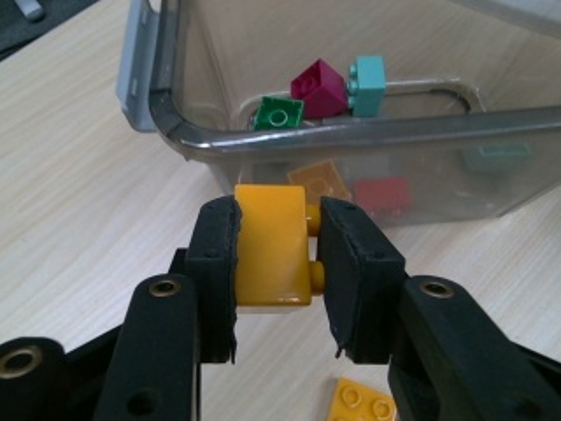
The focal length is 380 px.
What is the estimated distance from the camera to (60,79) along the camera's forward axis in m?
0.346

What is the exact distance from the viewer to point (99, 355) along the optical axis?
0.211 feet

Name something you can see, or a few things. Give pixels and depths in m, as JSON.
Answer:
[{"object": "yellow-orange brick", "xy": [270, 258], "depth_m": 0.099}]

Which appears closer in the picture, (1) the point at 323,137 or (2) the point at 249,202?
(2) the point at 249,202

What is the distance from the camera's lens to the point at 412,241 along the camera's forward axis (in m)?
0.264

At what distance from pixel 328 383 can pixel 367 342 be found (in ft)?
0.534

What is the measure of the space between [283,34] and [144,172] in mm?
153

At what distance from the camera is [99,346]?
65 millimetres

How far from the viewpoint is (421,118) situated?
14.9 cm

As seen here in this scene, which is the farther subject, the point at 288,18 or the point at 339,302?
the point at 288,18

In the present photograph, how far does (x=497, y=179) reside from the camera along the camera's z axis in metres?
0.202

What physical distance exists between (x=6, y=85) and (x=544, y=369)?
0.445 m

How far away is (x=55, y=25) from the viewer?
1.291m

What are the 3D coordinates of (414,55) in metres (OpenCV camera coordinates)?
(0.114, -0.133, 0.337)

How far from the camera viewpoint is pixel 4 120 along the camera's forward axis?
1.072ft

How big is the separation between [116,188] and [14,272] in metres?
0.095

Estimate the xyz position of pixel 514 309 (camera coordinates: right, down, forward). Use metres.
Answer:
(0.141, 0.060, 0.243)

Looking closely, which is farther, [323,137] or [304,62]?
[304,62]
